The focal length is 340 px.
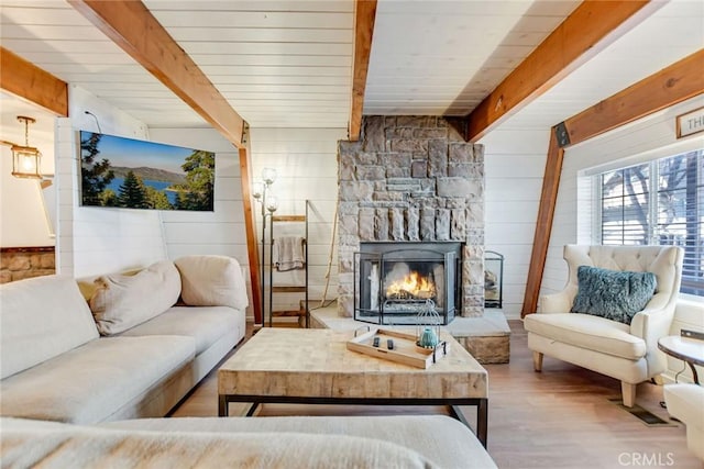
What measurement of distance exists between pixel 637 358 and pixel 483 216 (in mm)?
1713

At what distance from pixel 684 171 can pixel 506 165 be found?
1.53 meters

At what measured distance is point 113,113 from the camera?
10.9ft

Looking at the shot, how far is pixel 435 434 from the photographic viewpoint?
99cm

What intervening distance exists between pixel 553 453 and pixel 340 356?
4.01ft

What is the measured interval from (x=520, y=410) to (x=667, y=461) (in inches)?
27.4

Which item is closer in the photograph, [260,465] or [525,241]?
[260,465]

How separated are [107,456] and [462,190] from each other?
3437 millimetres

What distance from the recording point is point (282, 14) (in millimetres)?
1889

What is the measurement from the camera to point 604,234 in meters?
3.58

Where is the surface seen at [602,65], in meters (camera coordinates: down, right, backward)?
(-1.21, 1.79, -2.44)

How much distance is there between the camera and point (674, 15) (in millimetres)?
1886

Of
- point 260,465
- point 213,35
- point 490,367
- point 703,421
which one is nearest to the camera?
point 260,465

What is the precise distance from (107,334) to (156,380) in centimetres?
68

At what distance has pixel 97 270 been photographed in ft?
10.1

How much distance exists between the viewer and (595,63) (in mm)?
2408

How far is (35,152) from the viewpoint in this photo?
328 centimetres

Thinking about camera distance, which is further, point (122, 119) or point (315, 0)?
point (122, 119)

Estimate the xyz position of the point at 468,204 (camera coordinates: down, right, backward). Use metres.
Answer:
(-0.31, 1.20, -3.51)

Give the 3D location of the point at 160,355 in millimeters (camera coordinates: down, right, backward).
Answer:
(708, -1123, -1992)

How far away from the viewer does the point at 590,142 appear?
351cm

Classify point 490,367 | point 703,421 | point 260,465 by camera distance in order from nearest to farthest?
point 260,465 < point 703,421 < point 490,367

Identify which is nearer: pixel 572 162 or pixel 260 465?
pixel 260 465
